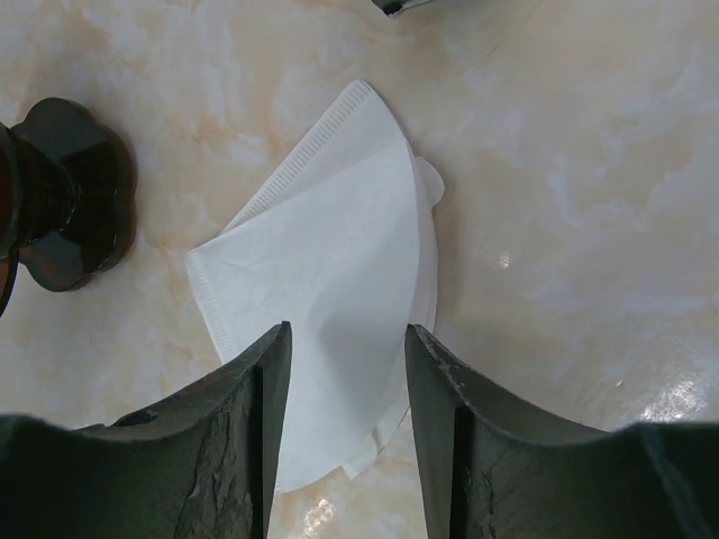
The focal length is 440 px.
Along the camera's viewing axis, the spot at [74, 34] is nine inches out.
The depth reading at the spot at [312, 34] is seven inches.
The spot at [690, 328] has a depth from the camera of five inches.
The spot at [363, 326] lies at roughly seven inches from the camera.
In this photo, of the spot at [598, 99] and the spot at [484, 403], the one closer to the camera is the spot at [484, 403].
